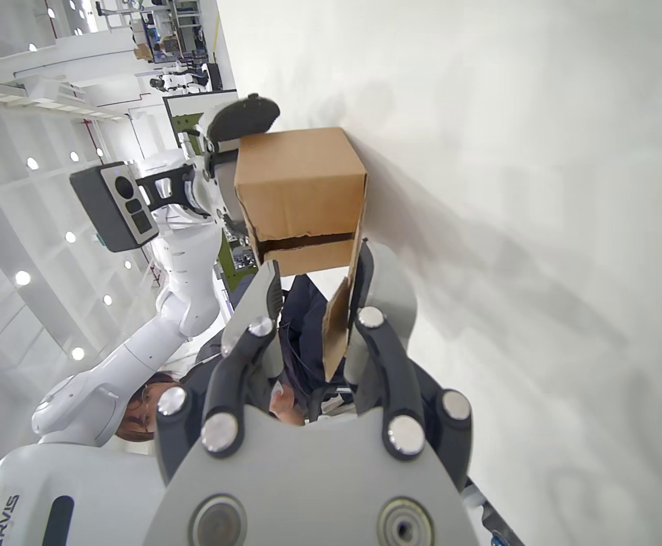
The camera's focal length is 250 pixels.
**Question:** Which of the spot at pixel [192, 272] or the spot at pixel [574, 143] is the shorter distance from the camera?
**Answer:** I'd say the spot at pixel [574, 143].

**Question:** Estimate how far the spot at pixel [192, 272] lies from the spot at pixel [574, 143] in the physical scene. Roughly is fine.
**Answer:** About 0.48 metres, straight-line.

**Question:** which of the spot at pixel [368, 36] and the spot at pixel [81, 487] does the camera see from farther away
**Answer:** The spot at pixel [81, 487] is further.

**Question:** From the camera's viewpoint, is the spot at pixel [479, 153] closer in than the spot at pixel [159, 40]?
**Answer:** yes

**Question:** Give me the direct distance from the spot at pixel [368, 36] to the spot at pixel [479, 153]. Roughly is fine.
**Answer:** Looks like 0.10 metres.

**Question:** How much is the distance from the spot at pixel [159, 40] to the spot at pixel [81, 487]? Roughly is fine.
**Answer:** The distance is about 6.20 metres.

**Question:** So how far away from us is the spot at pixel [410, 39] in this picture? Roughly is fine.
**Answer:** Close to 0.11 metres.

